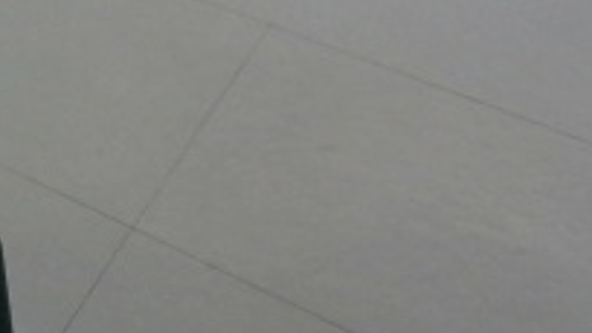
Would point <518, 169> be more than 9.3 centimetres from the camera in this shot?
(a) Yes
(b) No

(a) Yes

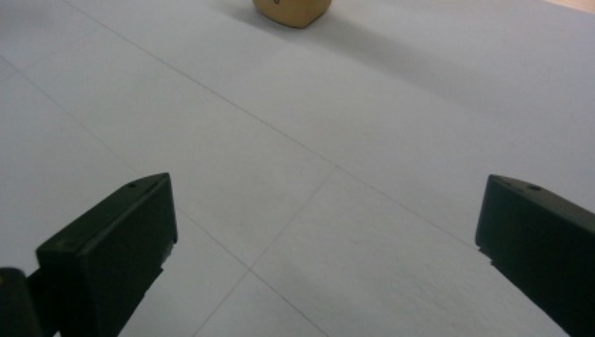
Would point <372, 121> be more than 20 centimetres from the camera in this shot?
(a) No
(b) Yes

(b) Yes

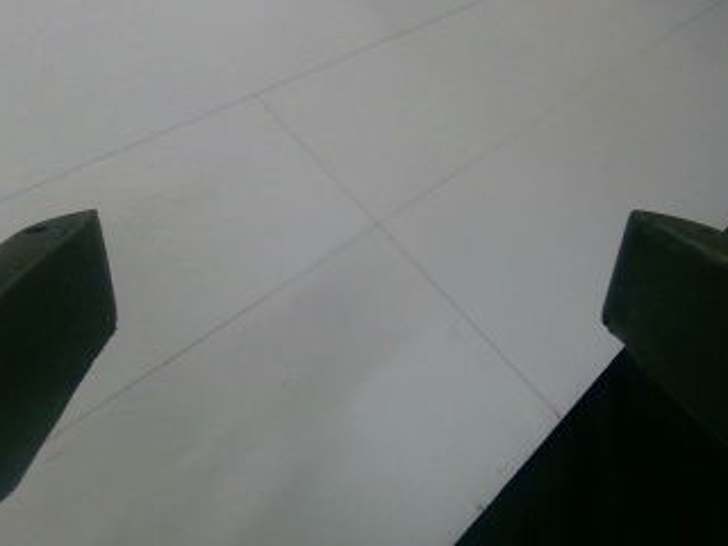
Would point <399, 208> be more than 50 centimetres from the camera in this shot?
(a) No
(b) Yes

(a) No

